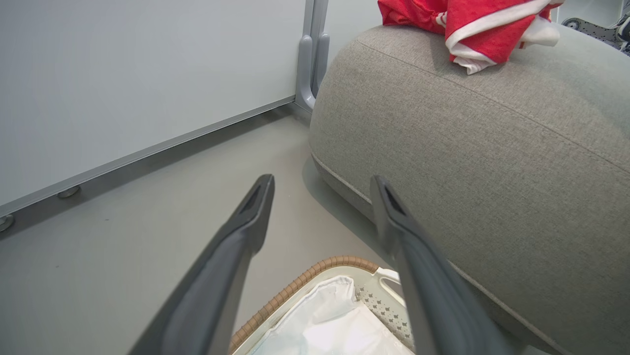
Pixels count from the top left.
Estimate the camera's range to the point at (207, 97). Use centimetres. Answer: approximately 50.0 centimetres
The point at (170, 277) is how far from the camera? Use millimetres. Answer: approximately 374 millimetres
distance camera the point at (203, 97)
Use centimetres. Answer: approximately 49.2 centimetres
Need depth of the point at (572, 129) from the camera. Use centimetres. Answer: approximately 22.8 centimetres
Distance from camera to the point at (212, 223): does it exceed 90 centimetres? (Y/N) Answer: N
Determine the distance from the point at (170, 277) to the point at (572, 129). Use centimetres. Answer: approximately 55.9 centimetres
